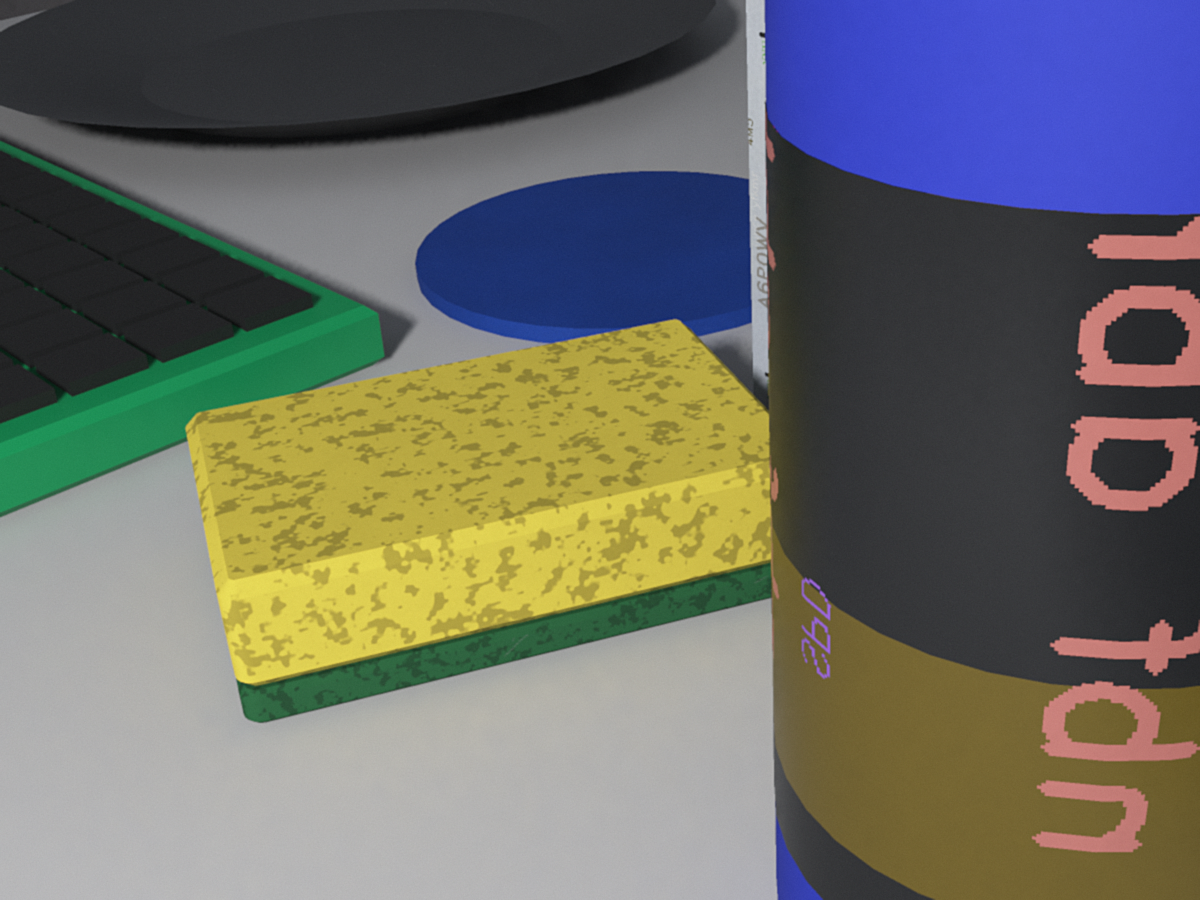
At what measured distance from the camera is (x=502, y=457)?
0.237 m

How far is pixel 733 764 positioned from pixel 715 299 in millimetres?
148

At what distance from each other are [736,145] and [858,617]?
1.038 feet

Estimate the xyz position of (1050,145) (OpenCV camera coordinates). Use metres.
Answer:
(0.033, -0.022, 0.111)

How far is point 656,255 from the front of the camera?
14.16 inches

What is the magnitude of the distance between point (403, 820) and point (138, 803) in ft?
0.123

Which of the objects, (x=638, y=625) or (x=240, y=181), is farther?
(x=240, y=181)

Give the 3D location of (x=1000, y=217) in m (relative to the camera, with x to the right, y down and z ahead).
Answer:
(0.030, -0.017, 0.115)

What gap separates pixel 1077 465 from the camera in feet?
0.399

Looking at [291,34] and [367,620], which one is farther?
[291,34]

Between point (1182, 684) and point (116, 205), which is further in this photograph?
point (116, 205)

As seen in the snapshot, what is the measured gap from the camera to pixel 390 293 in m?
0.360

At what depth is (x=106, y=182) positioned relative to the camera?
0.449 meters

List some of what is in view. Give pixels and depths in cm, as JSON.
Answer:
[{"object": "coaster", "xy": [596, 256], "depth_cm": 36.1}]

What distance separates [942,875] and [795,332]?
0.055 metres

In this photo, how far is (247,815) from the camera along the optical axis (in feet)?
0.672

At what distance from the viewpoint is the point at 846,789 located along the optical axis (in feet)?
0.503

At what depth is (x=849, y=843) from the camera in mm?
156
